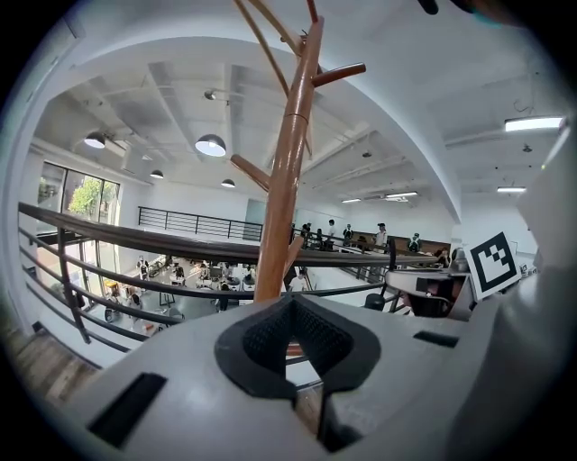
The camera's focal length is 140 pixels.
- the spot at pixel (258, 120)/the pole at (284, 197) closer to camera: The pole at (284, 197)
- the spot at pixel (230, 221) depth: 5.52 meters
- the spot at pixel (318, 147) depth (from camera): 3.87 meters
